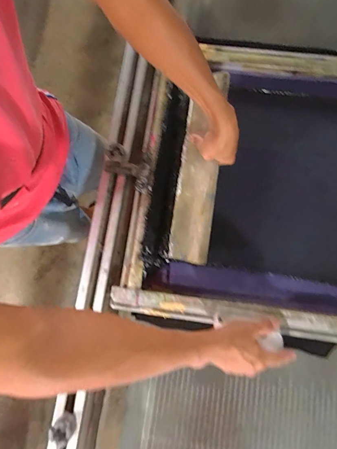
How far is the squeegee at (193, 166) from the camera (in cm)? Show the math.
Endpoints: (214, 73), (187, 262)
Real size ≈ 36.1 cm
Size in the image = √((214 - 187)² + (262 - 73)²) = 191 px
Focal length ≈ 300 px
Depth = focal length · real size / size in the image = 300 · 36.1 / 191 = 56.7 cm
